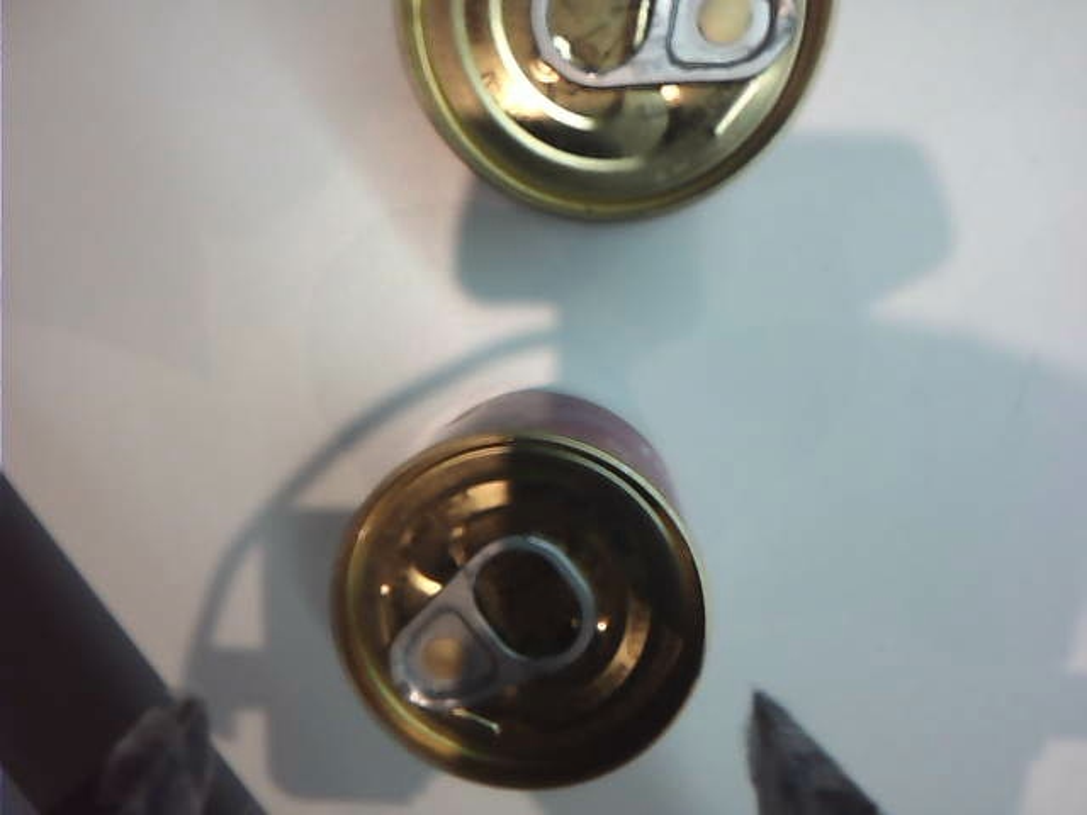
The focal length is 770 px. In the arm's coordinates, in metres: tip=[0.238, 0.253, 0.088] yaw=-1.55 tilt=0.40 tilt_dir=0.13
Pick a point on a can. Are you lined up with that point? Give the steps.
Can: pixel (518, 610)
Going straight down, the gripper lands at: (497, 647)
Offset right in the image ≈ 0.003 m
Offset up in the image ≈ 0.005 m
Image right, in the arm's axes = (cos(yaw), sin(yaw)) = (cos(-1.55), sin(-1.55)) = (0.021, -1.000)
Image up, in the arm's axes = (-sin(yaw), cos(yaw)) = (1.000, 0.021)
Move = offset right × image right + offset up × image up = 0.003 × (0.021, -1.000) + 0.005 × (1.000, 0.021) = (0.005, -0.003) m
New position = tip + move = (0.238, 0.253) + (0.005, -0.003) = (0.243, 0.250) m
Length of the move = √(0.005² + (-0.003)²) = 0.006 m
Lined up (within 0.02 m)? 0.006 < 0.02, so yes
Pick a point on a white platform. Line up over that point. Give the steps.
White platform: pixel (262, 281)
Going straight down, the gripper lands at: (497, 647)
Offset right in the image ≈ -0.049 m
Offset up in the image ≈ 0.051 m
Image right, in the arm's axes = (cos(yaw), sin(yaw)) = (cos(-1.55), sin(-1.55)) = (0.021, -1.000)
Image up, in the arm's axes = (-sin(yaw), cos(yaw)) = (1.000, 0.021)
Move = offset right × image right + offset up × image up = -0.049 × (0.021, -1.000) + 0.051 × (1.000, 0.021) = (0.050, 0.050) m
New position = tip + move = (0.238, 0.253) + (0.050, 0.050) = (0.288, 0.303) m
Length of the move = √(0.050² + 0.050²) = 0.071 m
Lined up before the move (within 0.02 m)? 0.071 ≥ 0.02, so no
